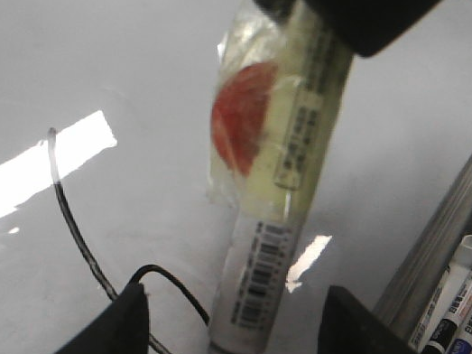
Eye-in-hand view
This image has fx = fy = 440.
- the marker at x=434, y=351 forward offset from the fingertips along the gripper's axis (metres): 0.204
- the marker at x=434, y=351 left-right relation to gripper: right
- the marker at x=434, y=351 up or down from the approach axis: down
